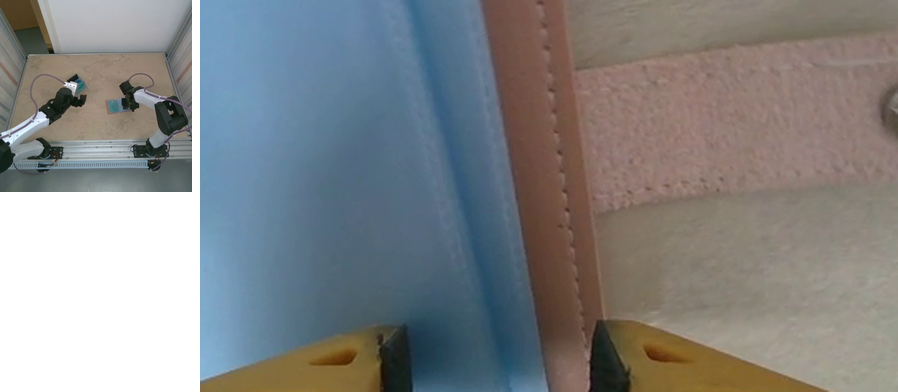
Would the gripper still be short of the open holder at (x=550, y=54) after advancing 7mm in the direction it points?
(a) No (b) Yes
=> b
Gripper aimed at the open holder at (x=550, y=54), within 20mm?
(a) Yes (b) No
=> b
